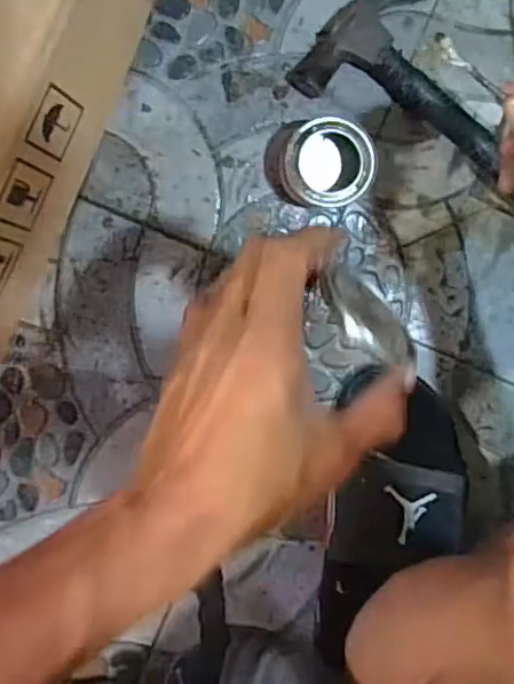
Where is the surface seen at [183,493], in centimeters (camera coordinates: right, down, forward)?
(-2.8, 5.6, 27.2)

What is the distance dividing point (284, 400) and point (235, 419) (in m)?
0.02

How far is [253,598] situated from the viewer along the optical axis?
60.1 centimetres

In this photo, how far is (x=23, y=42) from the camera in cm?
22.2

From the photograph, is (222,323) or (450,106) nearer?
(222,323)

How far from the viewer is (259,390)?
27.4 centimetres

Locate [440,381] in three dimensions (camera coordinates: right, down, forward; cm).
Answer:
(15.6, 3.1, 57.8)

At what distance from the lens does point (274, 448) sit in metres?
0.28

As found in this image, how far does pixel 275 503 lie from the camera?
0.915 feet

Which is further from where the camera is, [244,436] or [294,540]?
[294,540]

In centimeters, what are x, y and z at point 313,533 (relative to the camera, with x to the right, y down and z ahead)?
(4.8, 15.5, 59.1)

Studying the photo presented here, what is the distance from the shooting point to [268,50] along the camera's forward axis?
0.52 metres

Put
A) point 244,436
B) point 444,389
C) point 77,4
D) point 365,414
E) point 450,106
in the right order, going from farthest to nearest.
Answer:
point 444,389
point 450,106
point 365,414
point 244,436
point 77,4

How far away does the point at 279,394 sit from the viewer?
0.27 metres

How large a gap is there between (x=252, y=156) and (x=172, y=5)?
0.14m

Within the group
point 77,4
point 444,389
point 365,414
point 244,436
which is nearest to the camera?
point 77,4

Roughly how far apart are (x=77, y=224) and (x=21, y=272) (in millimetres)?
275

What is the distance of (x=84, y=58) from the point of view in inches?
9.86

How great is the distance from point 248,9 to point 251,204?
0.527 feet

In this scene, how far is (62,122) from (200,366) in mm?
114

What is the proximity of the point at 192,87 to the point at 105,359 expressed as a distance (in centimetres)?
23.2

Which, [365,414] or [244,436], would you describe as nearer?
[244,436]

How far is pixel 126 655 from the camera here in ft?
1.97
